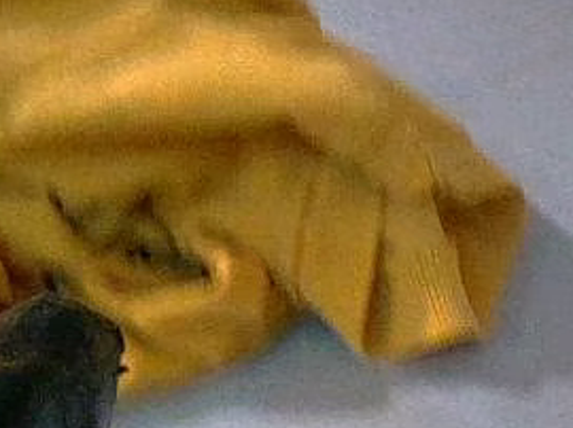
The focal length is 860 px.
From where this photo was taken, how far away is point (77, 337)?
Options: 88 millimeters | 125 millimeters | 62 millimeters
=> 88 millimeters
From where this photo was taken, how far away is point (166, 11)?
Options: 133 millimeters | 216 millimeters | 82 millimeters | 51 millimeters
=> 216 millimeters
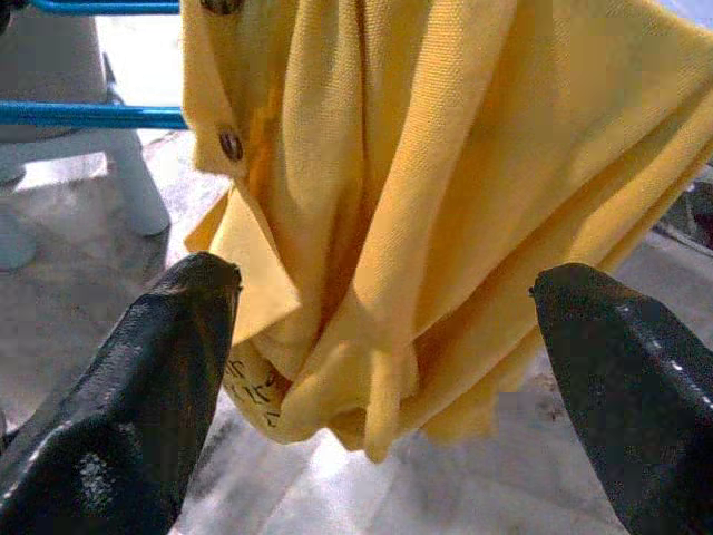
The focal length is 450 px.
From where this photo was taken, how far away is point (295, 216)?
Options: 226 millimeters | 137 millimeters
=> 137 millimeters
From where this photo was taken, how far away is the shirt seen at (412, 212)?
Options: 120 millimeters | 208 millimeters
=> 120 millimeters
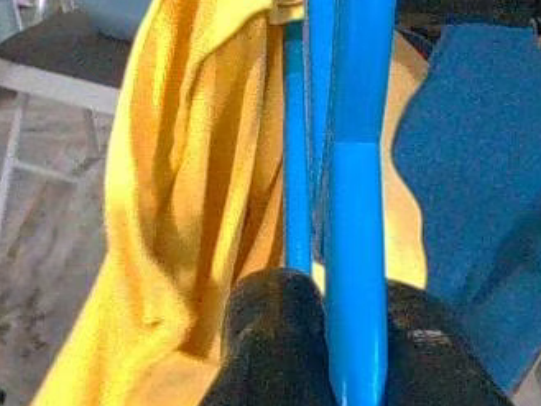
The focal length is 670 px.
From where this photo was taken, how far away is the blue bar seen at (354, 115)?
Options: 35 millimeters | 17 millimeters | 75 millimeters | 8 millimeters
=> 75 millimeters
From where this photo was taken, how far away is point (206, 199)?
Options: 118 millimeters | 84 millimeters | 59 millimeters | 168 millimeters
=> 168 millimeters
